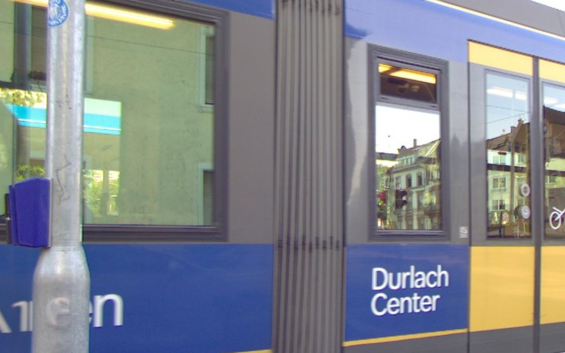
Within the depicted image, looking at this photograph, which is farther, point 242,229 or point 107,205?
point 242,229

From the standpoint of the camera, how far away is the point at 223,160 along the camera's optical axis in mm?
3329

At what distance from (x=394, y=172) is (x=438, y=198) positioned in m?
0.45

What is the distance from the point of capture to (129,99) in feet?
9.70

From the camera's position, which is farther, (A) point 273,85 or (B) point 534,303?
(B) point 534,303

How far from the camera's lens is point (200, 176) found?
10.4ft

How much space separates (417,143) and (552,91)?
161 centimetres

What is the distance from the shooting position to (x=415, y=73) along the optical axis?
3.91 metres

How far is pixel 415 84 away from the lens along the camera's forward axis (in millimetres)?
3988

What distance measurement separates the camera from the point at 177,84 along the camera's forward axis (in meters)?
3.16

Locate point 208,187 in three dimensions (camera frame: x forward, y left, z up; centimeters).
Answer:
(326, 42, -6)

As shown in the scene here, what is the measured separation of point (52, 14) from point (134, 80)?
129 centimetres

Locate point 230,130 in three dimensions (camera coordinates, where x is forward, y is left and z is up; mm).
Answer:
(3366, 303, 257)

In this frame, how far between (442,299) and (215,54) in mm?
2236

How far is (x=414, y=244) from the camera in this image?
12.6 ft

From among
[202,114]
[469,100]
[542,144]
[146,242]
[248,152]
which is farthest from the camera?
[469,100]

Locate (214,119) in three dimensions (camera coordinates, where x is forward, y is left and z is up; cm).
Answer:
(331, 39, 31)

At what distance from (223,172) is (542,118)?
292 centimetres

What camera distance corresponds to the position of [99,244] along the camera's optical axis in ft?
9.49

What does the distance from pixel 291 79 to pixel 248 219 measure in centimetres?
86

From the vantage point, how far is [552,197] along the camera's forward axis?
15.3ft

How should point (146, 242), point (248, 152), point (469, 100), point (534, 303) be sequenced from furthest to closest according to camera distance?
point (469, 100) > point (534, 303) > point (248, 152) > point (146, 242)
